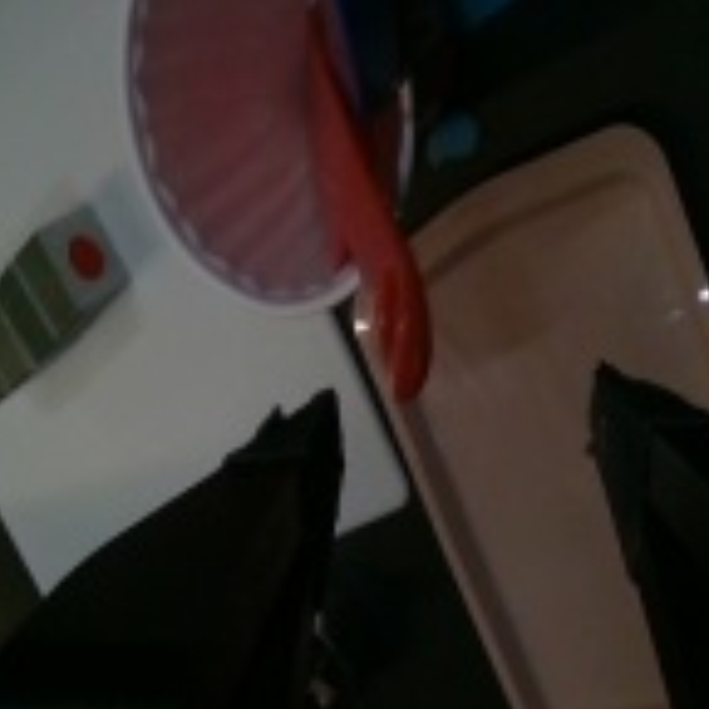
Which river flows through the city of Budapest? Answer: The Danube
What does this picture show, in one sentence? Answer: It is a dim, blurry close-up from a gripper's camera, looking at a few household-style items on a dark surface.
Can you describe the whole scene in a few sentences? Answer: In dim light, two dark gripper jaws reach in over a pinkish tray and a flat white board. A ridged pink dish with a pale rim sits partly over the board, with a red, handle-like object lying across its edge. A green and grey block with a red dot rests on the left.
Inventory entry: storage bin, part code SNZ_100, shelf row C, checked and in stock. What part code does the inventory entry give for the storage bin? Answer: SNZ_100
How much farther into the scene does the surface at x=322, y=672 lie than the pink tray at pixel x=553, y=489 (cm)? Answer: Approximately 7.6cm.
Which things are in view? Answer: Gripper jaws, pinkish tray, white board, ridged pink dish, red object, green and grey block
